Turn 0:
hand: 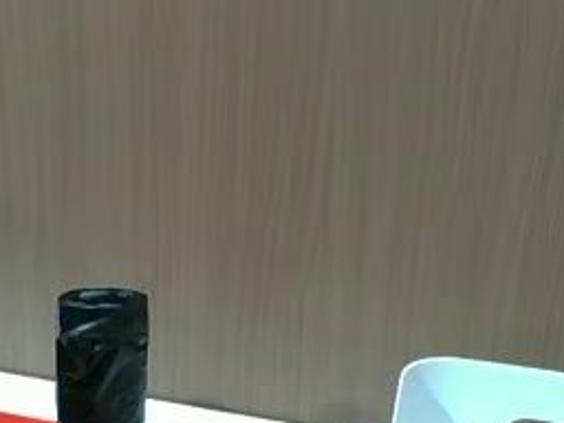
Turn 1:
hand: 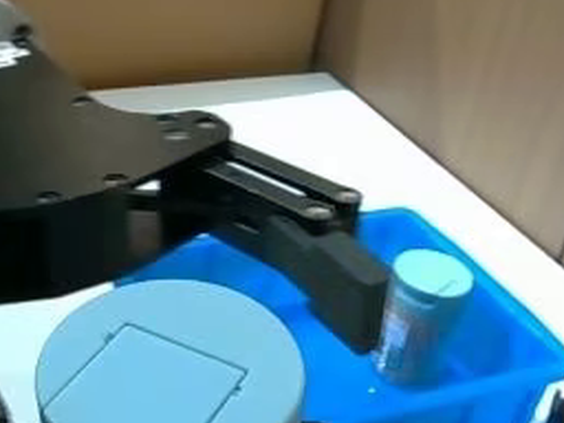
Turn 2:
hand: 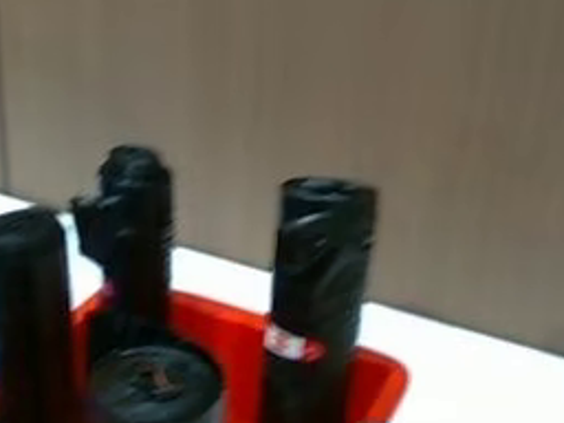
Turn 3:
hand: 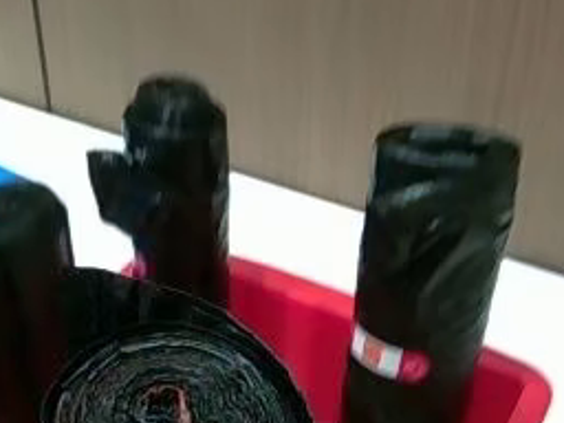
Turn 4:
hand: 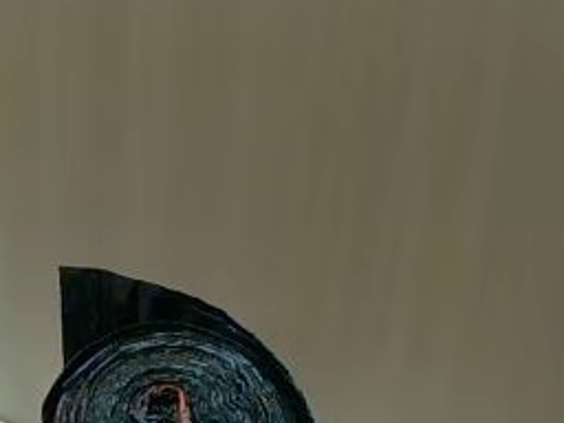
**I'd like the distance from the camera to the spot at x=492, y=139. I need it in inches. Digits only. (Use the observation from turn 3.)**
11.3

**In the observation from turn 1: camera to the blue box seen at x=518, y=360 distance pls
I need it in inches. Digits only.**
22.4

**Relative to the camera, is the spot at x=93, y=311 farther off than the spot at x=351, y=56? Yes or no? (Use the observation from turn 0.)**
No

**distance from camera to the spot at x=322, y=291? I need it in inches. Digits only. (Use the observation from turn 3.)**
14.4

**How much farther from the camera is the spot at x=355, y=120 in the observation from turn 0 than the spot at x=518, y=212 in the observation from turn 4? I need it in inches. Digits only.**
4.0

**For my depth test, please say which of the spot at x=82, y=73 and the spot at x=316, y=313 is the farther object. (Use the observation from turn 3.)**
spot at x=82, y=73

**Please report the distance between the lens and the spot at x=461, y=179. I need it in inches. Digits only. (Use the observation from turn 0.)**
22.0

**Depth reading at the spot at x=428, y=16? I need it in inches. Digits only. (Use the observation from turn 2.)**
21.2

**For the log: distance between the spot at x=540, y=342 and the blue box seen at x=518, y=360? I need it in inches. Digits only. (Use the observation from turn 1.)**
0.9

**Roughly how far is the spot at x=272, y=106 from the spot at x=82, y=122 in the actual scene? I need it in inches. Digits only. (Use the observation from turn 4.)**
4.9

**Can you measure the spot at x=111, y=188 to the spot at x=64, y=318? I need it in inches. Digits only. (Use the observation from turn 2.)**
3.3

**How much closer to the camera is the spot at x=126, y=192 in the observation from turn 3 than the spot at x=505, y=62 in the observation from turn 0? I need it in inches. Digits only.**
8.4

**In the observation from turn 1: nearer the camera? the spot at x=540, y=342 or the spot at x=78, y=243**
spot at x=78, y=243

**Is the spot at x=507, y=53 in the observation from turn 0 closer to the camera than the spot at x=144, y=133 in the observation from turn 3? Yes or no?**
No

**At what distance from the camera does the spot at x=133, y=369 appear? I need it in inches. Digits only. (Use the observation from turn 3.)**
5.5

